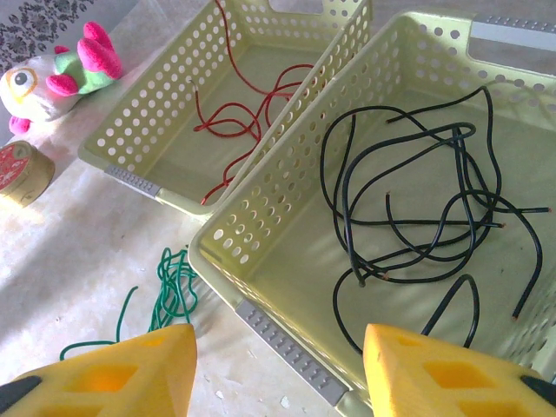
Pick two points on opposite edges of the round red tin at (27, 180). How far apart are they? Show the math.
Real span ≈ 9.0 cm
Endpoints: (27, 142), (27, 205)
Apparent span = 205 - 142 = 63 px
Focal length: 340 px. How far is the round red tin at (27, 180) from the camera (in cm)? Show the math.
Depth = focal length × real span / apparent span = 340 × 9.0 / 63 = 48.6 cm
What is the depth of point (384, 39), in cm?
30.2
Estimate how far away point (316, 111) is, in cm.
28.2
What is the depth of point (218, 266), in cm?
26.0
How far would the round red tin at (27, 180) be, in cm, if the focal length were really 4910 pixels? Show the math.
Depth = focal length × real span / apparent span = 4910 × 9.0 / 63 = 701.4 cm
